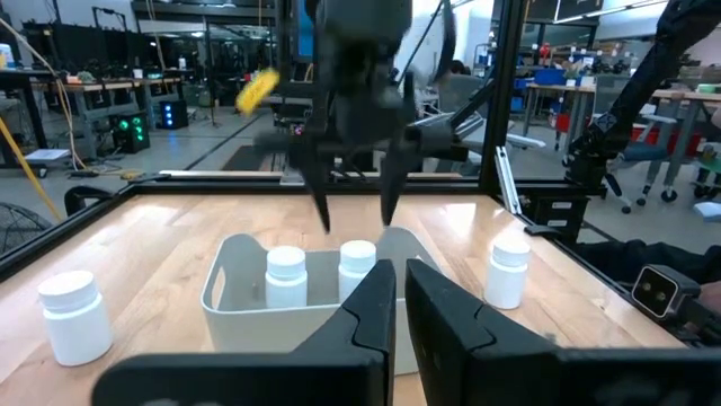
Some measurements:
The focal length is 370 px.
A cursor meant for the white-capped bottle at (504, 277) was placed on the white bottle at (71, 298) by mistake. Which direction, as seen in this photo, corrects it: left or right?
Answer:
right
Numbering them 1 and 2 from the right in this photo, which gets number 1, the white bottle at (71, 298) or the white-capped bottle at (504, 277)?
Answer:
the white-capped bottle
